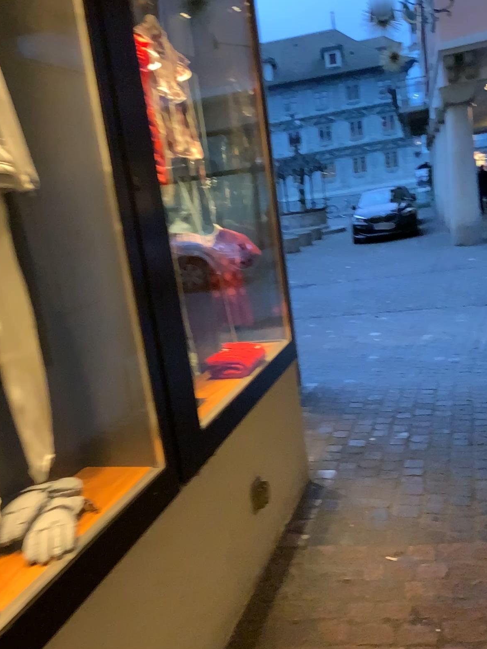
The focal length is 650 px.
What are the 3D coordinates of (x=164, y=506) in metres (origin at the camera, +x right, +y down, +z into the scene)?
(-0.21, 0.48, 1.70)

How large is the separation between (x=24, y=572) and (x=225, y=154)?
3.18m

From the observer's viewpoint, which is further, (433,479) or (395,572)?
(433,479)

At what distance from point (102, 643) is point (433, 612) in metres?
1.12

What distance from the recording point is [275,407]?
2.52 metres

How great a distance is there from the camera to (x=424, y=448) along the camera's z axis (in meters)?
3.28

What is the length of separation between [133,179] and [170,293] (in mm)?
314

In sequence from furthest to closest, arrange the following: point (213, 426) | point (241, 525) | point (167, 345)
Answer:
point (241, 525) > point (213, 426) > point (167, 345)

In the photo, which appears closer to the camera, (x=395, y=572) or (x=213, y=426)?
(x=213, y=426)

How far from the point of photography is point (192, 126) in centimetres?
253

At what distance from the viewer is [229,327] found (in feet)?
9.57

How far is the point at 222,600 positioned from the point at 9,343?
1.07 metres

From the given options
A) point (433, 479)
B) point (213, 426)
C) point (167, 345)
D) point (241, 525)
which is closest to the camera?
point (167, 345)

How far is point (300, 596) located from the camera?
7.15 ft

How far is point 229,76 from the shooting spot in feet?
12.9

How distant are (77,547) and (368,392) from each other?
3189mm

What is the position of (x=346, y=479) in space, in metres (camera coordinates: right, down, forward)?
(0.48, 0.72, 3.05)

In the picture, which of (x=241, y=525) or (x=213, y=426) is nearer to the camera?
(x=213, y=426)

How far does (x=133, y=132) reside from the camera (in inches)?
66.7

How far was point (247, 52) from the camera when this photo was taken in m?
4.15

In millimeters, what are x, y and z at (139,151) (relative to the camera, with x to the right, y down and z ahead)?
(-271, -449, 1700)

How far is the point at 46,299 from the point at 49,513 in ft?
1.66

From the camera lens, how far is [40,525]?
1.36 metres
